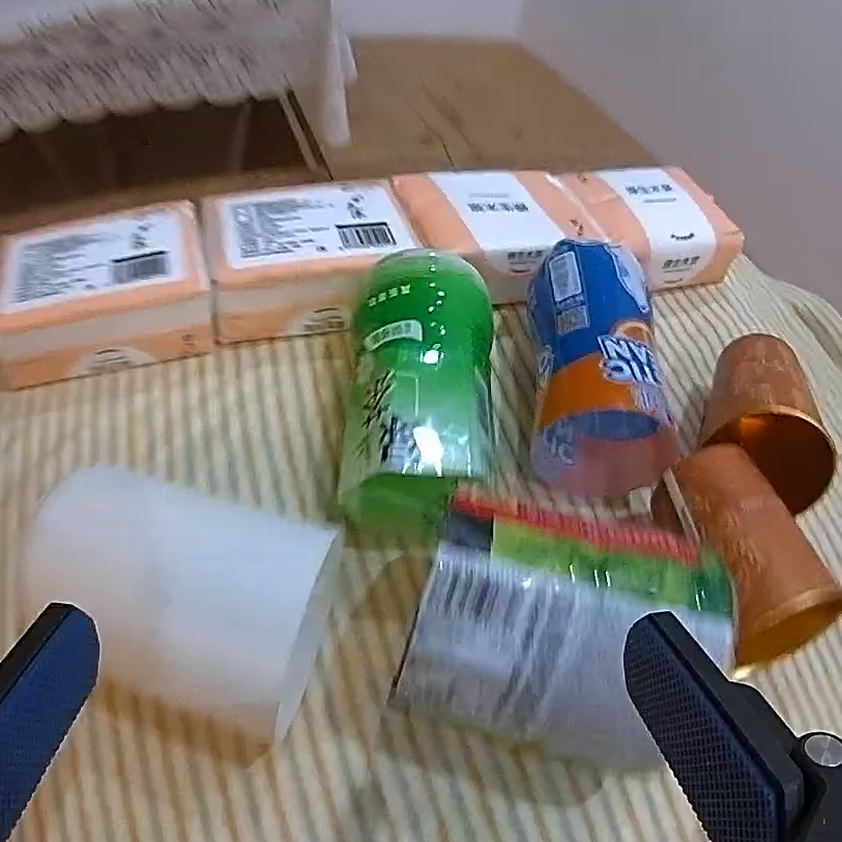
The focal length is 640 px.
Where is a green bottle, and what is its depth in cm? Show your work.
Location: (419, 401)
Edges: (352, 387), (490, 400)
Size in pixels = √((490 − 352)² + (400 − 387)²) = 139 px
Actual size ≈ 5.5 cm
Distance = focal length × actual size / size in pixels = 640 × 5.5 / 139 = 25.3 cm
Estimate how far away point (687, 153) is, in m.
1.087
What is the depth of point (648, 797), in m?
0.195
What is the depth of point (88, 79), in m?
0.767
